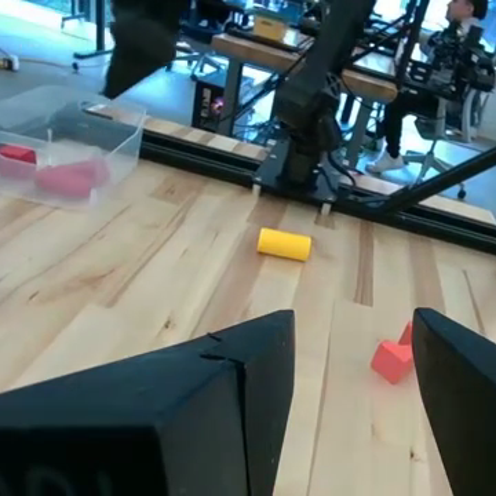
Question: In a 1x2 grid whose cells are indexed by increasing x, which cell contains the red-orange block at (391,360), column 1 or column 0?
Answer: Column 1.

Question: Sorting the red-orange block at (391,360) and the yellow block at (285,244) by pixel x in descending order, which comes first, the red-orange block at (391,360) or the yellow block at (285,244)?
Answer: The red-orange block.

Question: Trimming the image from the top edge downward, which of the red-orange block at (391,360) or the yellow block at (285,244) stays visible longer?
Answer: The red-orange block.

